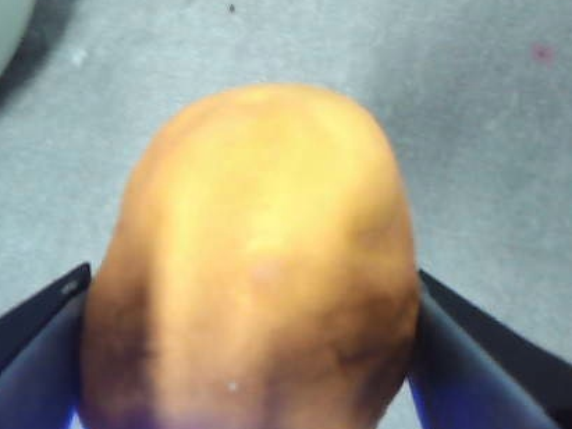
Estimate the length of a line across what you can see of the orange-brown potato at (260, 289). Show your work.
Physical size ≈ 5.9 cm
Edges: (89, 289), (419, 289)
Size in the image = 419 - 89 = 330 px
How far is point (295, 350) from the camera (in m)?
0.09
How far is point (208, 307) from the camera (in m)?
0.09
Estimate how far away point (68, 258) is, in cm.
31.9
